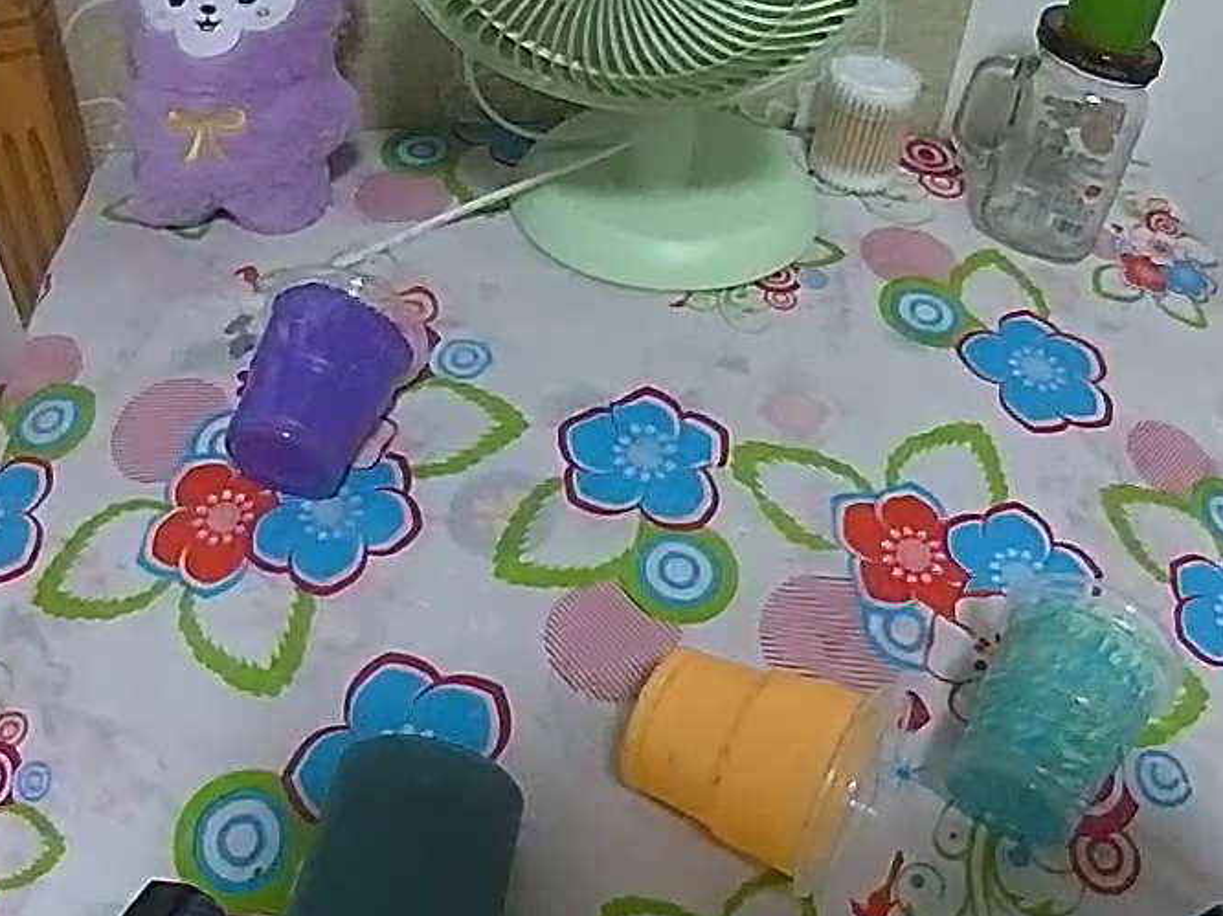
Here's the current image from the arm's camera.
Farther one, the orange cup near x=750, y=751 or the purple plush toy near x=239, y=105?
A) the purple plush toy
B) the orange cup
A) the purple plush toy
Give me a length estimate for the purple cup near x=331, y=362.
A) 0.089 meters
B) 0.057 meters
A) 0.089 meters
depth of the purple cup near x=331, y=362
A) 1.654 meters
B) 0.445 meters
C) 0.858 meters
B) 0.445 meters
